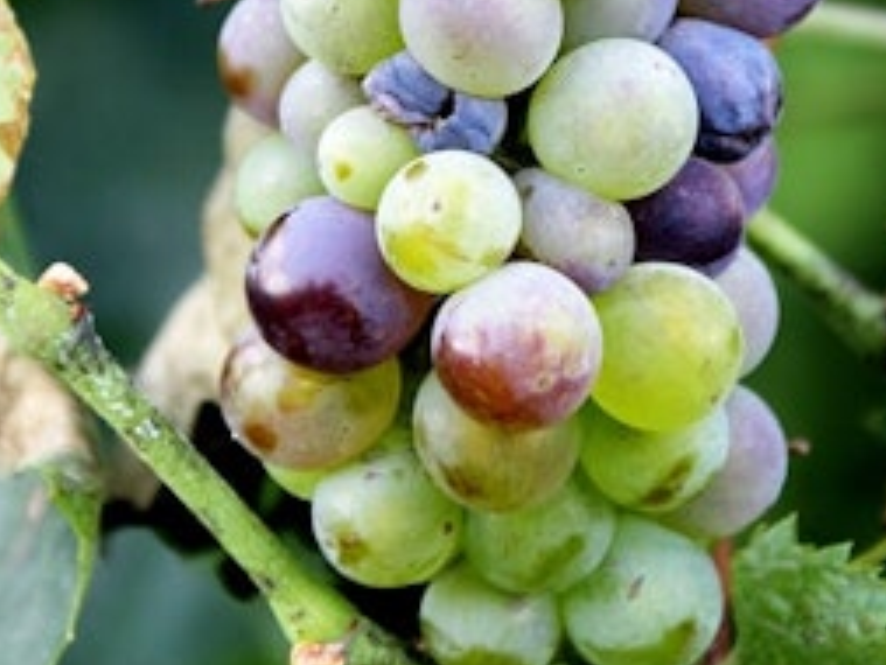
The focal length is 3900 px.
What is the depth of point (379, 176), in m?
0.367
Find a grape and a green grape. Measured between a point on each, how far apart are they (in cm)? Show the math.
Grape: pixel (330, 292), depth ≈ 36.5 cm
Green grape: pixel (667, 348), depth ≈ 36.7 cm
Offset across the image ≈ 3.2 cm
Depth offset = 36.7 − 36.5 = 0.2 cm
Straight-line distance = √(offset across the image² + depth offset²) = √(3.2² + 0.2²) = 3.2 cm
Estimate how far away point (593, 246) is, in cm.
36.4
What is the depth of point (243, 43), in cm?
39.1
